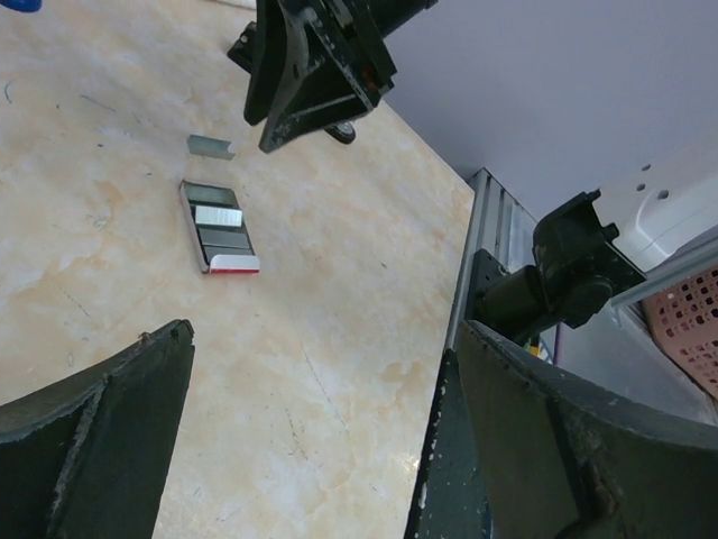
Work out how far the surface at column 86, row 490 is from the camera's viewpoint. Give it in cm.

7.9

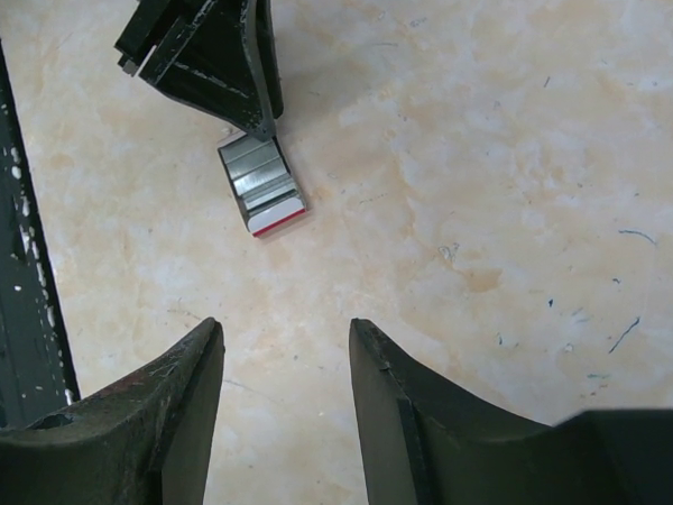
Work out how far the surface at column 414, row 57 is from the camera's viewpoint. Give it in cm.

32.2

